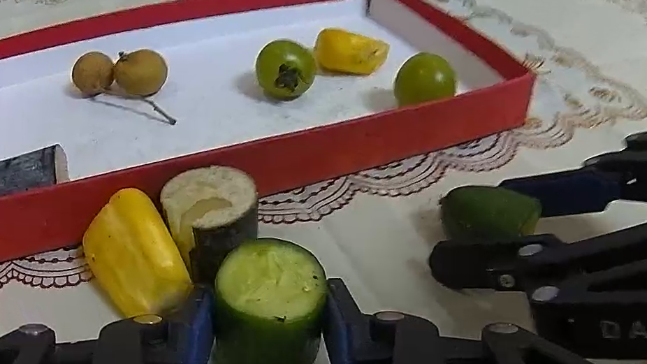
Prompt: The shallow red-rimmed tray @ (14, 99) is where the brown round fruit @ (142, 70) has to end up. Which way does it move, left or right?
Response: left

Prompt: Which way along the image's horizontal axis does the brown round fruit @ (142, 70) need to go to meet the green tomato @ (286, 64)? Reply with left or right.
Response: right

Prompt: Is the brown round fruit @ (142, 70) wider than 2 centimeters in width?
Response: yes

Prompt: Given a maximum jaw aperture of 2.1 centimeters, is the green tomato @ (286, 64) too wide to be grasped between the jaws?
Response: yes

